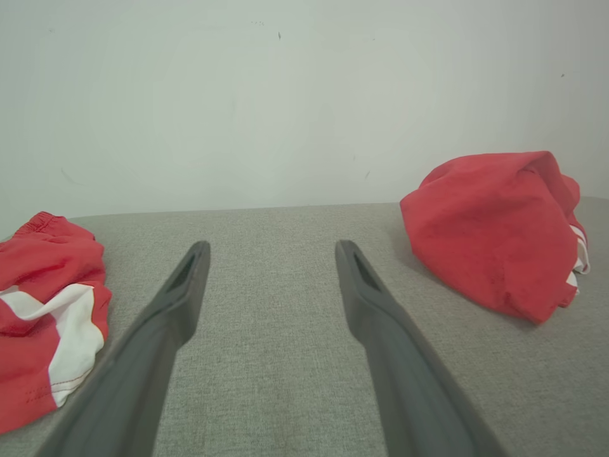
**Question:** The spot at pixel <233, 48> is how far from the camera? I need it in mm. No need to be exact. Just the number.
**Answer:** 522

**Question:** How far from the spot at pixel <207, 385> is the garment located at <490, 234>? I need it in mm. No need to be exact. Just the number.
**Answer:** 271

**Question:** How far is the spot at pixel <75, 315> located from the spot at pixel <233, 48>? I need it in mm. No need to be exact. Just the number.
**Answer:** 494

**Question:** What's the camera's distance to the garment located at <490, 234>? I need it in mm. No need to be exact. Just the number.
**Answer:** 290

